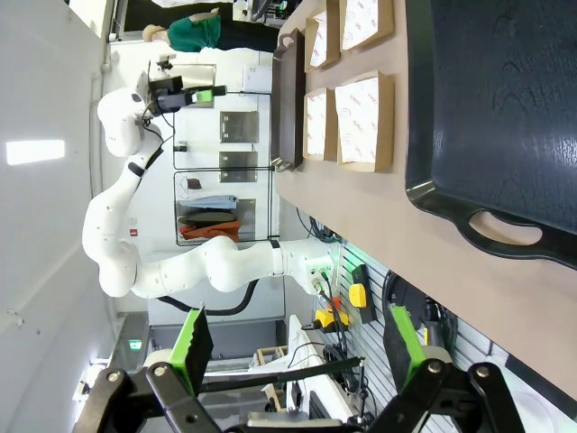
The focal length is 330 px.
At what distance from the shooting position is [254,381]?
0.630 m

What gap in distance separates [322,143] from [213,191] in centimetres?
378.8

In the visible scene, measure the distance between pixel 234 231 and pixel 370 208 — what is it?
385.1 centimetres

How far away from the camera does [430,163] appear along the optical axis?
351 millimetres

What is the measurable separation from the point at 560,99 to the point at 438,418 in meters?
0.582

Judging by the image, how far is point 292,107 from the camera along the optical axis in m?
0.889

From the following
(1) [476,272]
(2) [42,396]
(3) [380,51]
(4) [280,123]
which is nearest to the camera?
(1) [476,272]

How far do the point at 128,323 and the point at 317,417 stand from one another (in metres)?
4.286

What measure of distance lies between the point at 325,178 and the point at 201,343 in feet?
1.934

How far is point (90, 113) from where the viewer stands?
3.360 metres

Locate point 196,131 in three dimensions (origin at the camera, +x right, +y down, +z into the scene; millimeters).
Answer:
(-1268, -1217, 4050)

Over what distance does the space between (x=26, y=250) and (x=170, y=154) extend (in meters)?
2.389

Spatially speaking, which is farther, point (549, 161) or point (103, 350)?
point (103, 350)

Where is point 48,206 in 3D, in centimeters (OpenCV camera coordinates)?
(-221.5, -16.3, 238.1)

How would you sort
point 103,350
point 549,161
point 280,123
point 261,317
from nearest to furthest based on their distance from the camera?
point 549,161, point 280,123, point 103,350, point 261,317

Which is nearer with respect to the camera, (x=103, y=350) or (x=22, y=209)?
(x=22, y=209)

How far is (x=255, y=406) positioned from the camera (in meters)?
3.087

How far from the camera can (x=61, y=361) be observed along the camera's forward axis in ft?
7.509

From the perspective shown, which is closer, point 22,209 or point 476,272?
point 476,272

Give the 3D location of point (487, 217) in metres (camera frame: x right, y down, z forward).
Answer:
(0.188, -0.006, 0.278)

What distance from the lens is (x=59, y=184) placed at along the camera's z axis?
8.563 ft

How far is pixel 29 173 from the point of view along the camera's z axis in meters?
2.013

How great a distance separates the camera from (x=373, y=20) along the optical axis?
1.329 ft
